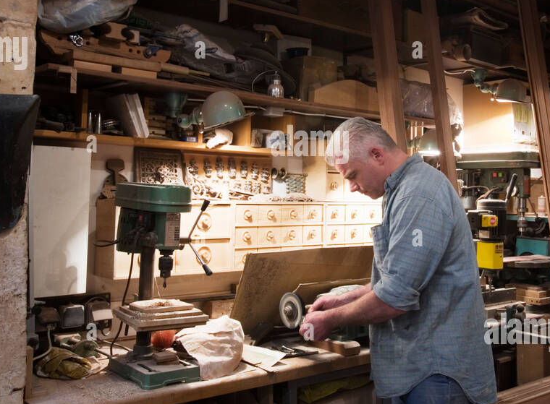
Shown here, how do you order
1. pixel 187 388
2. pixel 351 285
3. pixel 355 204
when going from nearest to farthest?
1. pixel 187 388
2. pixel 351 285
3. pixel 355 204

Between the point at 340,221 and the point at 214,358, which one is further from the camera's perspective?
the point at 340,221

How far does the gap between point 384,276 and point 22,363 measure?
1160 mm

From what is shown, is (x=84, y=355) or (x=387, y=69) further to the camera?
(x=387, y=69)

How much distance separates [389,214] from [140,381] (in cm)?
99

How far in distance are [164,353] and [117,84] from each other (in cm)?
124

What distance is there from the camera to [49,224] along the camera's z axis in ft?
8.11

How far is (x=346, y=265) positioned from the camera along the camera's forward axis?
280 cm

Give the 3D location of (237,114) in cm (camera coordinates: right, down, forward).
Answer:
(-17, -40, 292)

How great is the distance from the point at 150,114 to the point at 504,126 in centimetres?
259

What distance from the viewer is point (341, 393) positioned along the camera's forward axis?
272 cm

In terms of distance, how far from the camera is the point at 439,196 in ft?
6.80

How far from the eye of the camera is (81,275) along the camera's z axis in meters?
2.58

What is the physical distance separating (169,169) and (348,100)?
1.06 meters

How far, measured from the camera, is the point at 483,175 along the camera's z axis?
14.6 feet

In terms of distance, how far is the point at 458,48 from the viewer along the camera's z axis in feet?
13.1

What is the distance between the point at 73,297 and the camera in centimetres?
267

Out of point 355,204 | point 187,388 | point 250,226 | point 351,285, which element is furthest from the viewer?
point 355,204

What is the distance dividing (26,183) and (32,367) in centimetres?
59

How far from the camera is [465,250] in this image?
6.96 feet

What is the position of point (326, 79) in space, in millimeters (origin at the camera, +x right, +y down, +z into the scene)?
(283, -680, 3514)

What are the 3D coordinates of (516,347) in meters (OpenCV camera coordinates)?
(1.28, 0.77, 3.36)

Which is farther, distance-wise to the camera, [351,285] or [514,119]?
[514,119]
